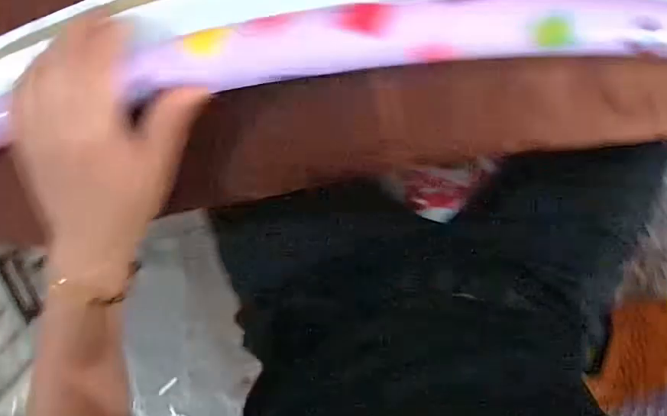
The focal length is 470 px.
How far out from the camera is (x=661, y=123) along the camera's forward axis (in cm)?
23.1

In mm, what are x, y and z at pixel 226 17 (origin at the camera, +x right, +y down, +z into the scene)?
(-52, -92, 209)

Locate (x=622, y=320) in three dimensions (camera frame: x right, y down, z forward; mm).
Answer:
(707, 272, 967)

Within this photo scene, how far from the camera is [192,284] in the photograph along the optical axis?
1149 millimetres

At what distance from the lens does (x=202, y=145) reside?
247mm

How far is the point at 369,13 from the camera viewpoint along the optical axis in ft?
0.657

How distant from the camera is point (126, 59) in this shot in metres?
0.216

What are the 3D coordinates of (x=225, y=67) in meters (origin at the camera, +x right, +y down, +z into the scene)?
(-0.052, -0.067, 0.212)

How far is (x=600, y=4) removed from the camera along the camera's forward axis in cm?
18.6

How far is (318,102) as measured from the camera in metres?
0.237

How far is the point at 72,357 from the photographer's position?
0.254m

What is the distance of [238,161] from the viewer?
0.255m
